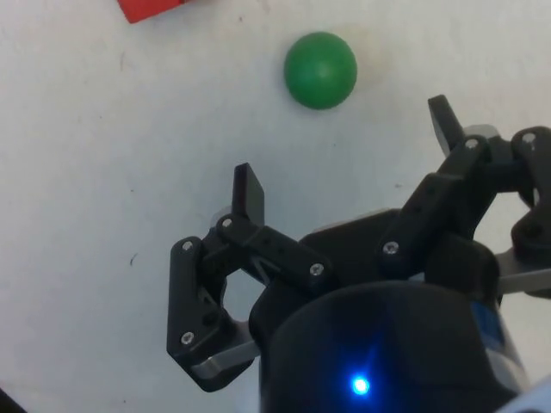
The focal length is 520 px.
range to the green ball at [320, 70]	29.7 cm
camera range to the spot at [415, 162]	37.5 cm
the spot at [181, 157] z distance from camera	37.9 cm
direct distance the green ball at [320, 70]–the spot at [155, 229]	19.8 cm
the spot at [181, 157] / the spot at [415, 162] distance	16.8 cm
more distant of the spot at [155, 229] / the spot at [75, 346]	The spot at [75, 346]
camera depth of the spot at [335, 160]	37.6 cm
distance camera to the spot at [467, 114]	35.1 cm
